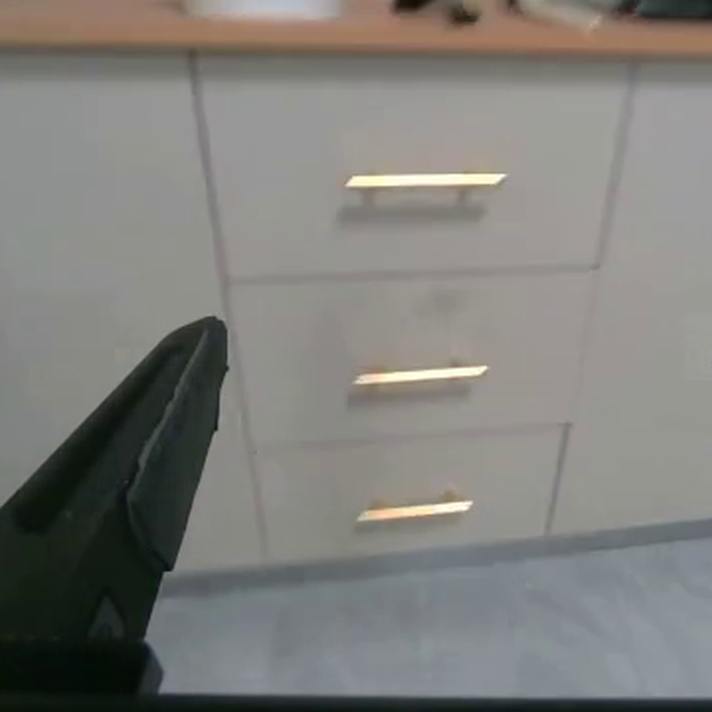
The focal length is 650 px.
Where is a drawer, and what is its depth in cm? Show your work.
Pixel: (319, 121)
Edge pixels: (212, 168), (610, 168)
Apparent span = 610 - 212 = 398 px
Physical span: about 40.0 cm
Depth = focal length * physical span / apparent span = 650 * 40.0 / 398 = 65.3 cm
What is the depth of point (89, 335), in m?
0.69
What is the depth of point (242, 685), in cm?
86.6
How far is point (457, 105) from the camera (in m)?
0.61
